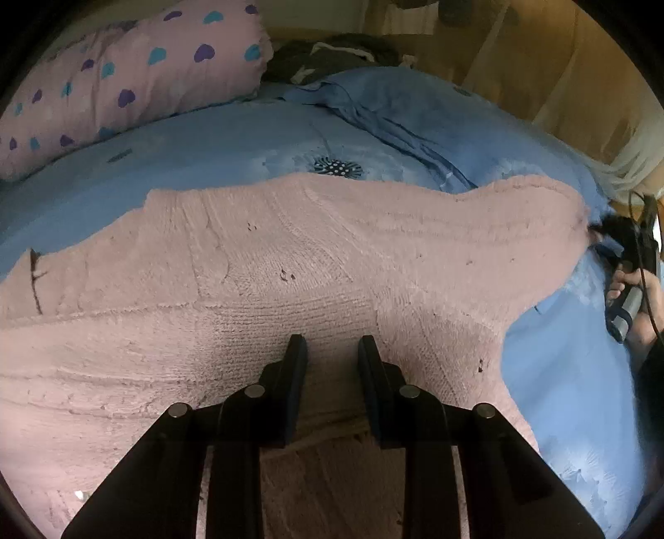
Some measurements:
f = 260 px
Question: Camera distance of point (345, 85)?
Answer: The depth is 16.1 in.

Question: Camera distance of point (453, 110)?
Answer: The depth is 12.2 in.

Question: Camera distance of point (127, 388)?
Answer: The depth is 3.5 in.

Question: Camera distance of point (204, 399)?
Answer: The depth is 3.8 in.

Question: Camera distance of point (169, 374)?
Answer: The depth is 3.9 in.

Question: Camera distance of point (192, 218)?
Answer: The depth is 6.3 in.

